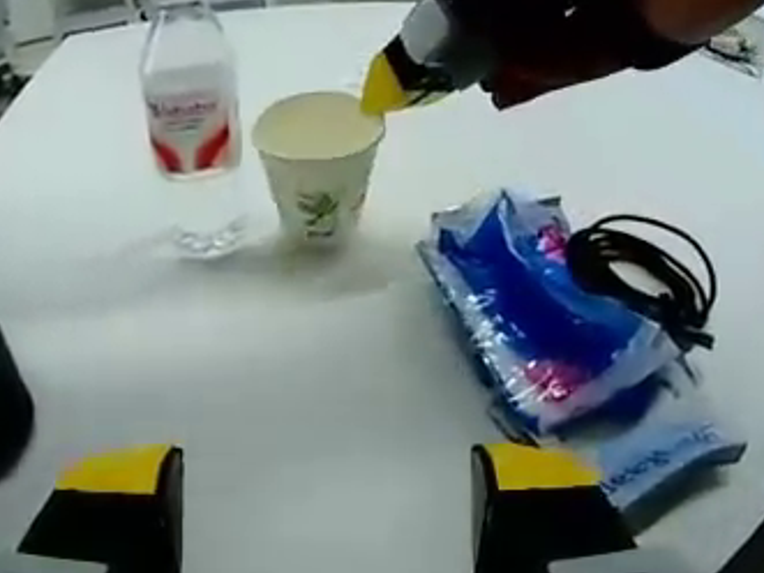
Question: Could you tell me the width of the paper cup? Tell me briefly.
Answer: The width of the paper cup is 6.9cm.

